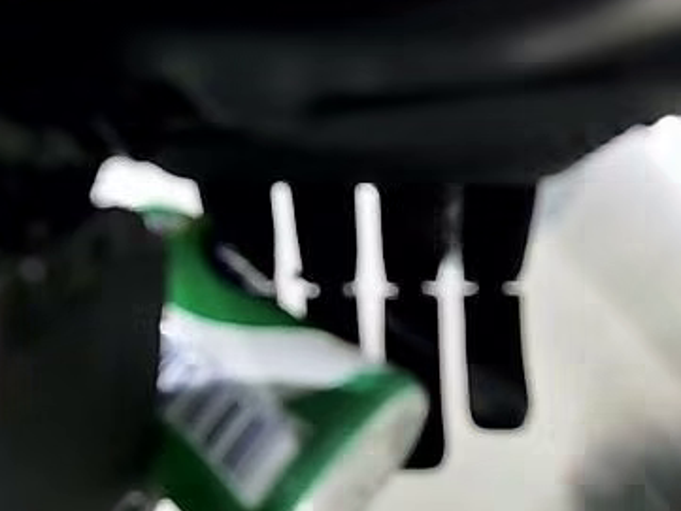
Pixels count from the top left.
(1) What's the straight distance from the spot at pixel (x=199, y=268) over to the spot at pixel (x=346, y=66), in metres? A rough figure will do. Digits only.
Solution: 0.07
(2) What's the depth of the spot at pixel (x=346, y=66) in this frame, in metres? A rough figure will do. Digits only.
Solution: 0.05
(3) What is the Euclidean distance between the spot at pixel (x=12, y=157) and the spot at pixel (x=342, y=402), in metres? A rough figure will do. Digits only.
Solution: 0.06
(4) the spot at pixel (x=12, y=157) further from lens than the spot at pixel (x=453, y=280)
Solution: No
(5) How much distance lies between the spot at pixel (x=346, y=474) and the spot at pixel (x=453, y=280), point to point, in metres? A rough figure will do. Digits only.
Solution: 0.05
